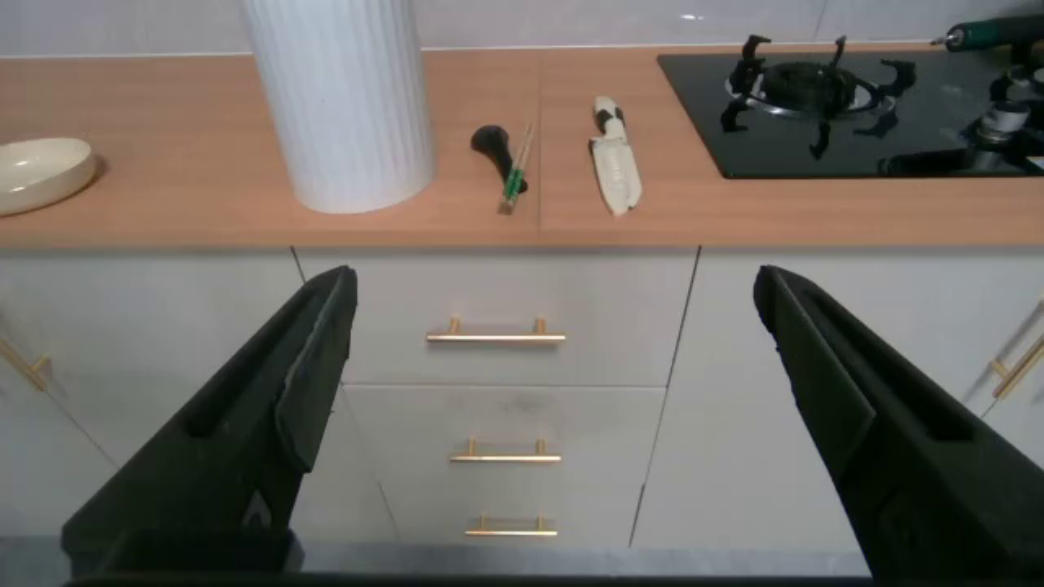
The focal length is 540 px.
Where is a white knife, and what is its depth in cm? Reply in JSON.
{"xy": [617, 154], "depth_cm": 55.7}
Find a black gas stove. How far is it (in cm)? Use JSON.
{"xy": [849, 106], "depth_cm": 64.6}
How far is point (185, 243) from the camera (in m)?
0.492
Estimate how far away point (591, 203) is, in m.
0.509
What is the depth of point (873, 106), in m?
0.653
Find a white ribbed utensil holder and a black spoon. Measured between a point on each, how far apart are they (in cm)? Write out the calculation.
White ribbed utensil holder: at (345, 98), depth ~ 43.3 cm
Black spoon: at (490, 144), depth ~ 57.1 cm
Gap across the image ~ 11.1 cm
Depth gap = 57.1 - 43.3 = 13.8 cm
Total distance = sqrt(gap across the image**2 + depth gap**2) = sqrt(11.1**2 + 13.8**2) = 17.7 cm
